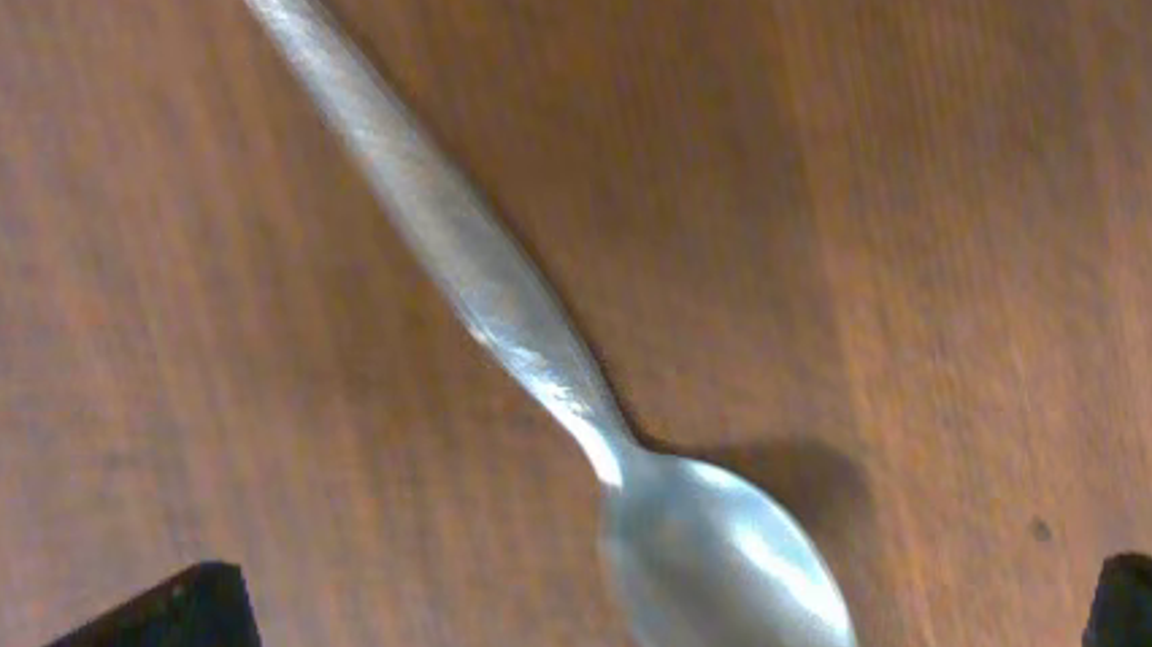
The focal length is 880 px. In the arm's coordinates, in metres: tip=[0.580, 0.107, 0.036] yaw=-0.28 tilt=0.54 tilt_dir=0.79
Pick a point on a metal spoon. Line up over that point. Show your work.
Metal spoon: at (726, 591)
Where the gripper would land: (598, 519)
Error right in the image ≈ 0.020 m
Error up in the image ≈ -0.012 m
Image right, in the arm's axes = (cos(yaw), sin(yaw)) = (cos(-0.28), sin(-0.28)) = (0.961, -0.276)
Image up, in the arm's axes = (-sin(yaw), cos(yaw)) = (0.276, 0.961)
Move = error right · image right + error up · image up = 0.020 · (0.961, -0.276) + (-0.012) · (0.276, 0.961) = (0.016, -0.017) m
Target = tip + move = (0.580, 0.107) + (0.016, -0.017) = (0.596, 0.090) m
Length of the move = √(0.016² + (-0.017)²) = 0.023 m
Lined up already (within 0.02 m)? 0.023 ≥ 0.02, so no
